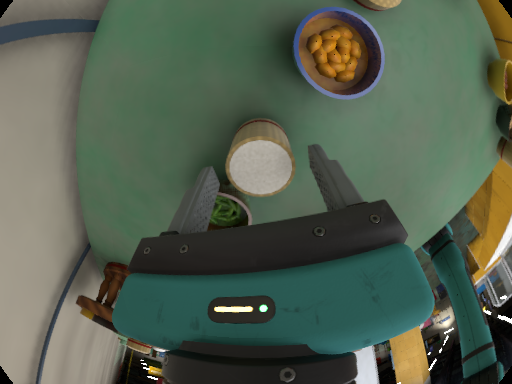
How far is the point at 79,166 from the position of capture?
8.43 inches

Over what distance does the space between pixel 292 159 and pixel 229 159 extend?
0.160ft

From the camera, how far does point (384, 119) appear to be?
170 millimetres

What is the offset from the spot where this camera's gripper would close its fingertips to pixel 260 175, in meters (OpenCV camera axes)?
(-0.001, 0.008, -0.001)

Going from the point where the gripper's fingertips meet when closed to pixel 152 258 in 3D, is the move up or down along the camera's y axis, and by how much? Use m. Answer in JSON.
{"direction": "down", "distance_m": 0.049}

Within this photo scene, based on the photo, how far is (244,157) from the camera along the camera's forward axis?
0.141 m

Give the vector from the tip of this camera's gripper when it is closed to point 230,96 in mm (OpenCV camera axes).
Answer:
(-29, -73, 16)

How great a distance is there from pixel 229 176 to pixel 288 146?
2.10 inches

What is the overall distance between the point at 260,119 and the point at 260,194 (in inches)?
2.80

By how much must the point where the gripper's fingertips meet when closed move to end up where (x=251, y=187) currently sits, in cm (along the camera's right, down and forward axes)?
(-0.8, 1.8, 0.7)

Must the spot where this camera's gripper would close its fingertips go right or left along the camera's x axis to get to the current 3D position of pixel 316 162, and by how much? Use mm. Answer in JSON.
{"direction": "right", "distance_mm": 35}

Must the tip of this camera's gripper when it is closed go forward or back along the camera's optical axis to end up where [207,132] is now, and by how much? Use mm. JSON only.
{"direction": "forward", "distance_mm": 40}

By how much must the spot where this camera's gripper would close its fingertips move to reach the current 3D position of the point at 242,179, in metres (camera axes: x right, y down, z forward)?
(-0.015, 0.011, 0.002)

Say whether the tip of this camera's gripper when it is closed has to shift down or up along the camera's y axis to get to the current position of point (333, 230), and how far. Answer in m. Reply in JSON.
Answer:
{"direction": "down", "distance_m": 0.034}

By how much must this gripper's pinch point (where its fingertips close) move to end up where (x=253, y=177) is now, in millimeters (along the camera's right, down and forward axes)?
(-6, 10, 0)

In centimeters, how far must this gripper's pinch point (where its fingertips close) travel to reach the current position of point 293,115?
7.2

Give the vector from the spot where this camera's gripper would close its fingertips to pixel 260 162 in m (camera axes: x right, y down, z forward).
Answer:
(-0.001, -0.001, -0.008)

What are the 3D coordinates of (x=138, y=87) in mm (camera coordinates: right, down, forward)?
(-130, -115, 154)

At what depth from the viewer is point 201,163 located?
21.5 centimetres

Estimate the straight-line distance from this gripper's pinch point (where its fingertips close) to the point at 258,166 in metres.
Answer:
0.007
